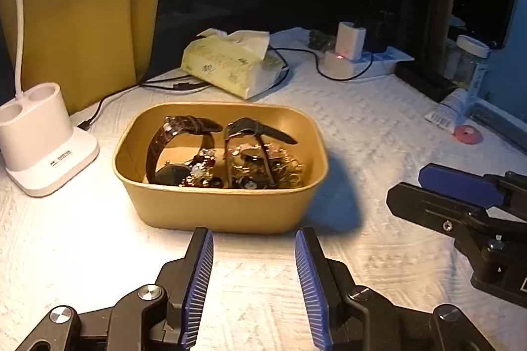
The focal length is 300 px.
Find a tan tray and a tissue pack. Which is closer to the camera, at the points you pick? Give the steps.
Tan tray: pixel (223, 213), depth ~ 21.4 cm
Tissue pack: pixel (230, 65), depth ~ 37.5 cm
Compare the depths: 21.4 < 37.5
Answer: tan tray
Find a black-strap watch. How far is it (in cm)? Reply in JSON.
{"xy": [258, 129], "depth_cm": 22.3}
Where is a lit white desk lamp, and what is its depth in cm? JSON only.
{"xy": [46, 139], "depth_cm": 26.8}
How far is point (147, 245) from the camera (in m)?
0.221
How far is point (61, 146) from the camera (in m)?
0.290
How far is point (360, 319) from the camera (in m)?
0.070
